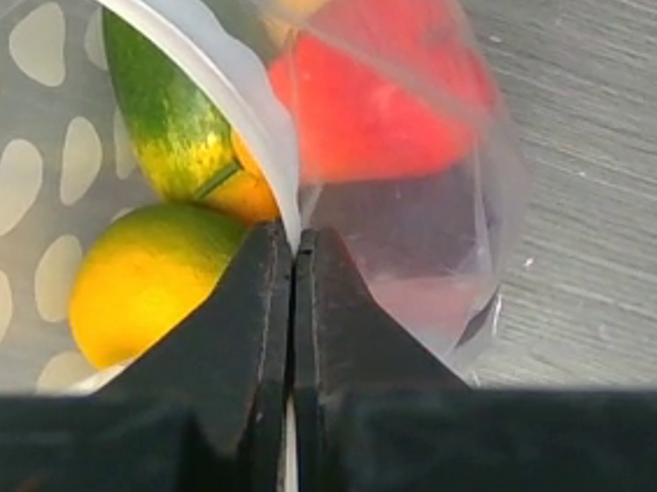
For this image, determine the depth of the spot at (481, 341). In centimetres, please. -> 37.6 centimetres.
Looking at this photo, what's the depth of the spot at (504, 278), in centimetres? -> 37.4 centimetres.
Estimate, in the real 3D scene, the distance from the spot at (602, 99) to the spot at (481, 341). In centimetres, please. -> My estimate is 10.9 centimetres.
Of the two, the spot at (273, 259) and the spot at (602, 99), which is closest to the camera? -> That's the spot at (273, 259).
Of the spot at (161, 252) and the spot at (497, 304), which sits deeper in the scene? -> The farther one is the spot at (497, 304).
